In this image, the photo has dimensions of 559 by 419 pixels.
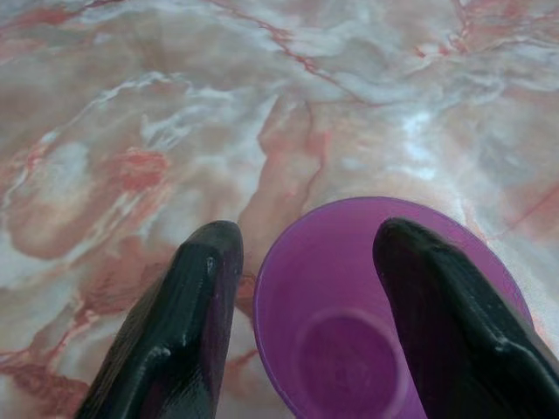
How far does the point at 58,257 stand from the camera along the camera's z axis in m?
0.20

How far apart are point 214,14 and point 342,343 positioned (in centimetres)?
35.1

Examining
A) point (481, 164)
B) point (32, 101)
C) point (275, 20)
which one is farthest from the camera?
point (275, 20)

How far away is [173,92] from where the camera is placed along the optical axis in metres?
0.29

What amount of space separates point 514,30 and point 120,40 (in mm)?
384

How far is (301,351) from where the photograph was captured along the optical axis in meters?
0.16

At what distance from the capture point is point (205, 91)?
11.34 inches

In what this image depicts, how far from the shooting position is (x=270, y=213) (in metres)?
0.21

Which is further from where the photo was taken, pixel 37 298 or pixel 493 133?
pixel 493 133

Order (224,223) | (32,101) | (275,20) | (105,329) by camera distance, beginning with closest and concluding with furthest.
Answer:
(224,223)
(105,329)
(32,101)
(275,20)

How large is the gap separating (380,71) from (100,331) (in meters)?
0.28

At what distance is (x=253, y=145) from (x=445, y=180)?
0.427ft

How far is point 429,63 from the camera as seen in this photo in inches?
12.20

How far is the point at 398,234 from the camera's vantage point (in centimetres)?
9.0

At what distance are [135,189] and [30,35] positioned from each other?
0.26 metres

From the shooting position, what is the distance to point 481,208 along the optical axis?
0.706 ft

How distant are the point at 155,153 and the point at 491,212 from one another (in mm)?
222

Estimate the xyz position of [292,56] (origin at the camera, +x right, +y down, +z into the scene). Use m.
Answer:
(0.007, -0.139, 0.318)

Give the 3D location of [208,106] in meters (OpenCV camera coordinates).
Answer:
(-0.059, -0.081, 0.276)

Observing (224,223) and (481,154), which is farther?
(481,154)

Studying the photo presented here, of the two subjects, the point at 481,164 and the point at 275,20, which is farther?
the point at 275,20

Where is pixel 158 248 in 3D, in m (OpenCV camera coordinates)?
(-0.072, 0.022, 0.201)

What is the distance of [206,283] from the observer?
0.216 ft
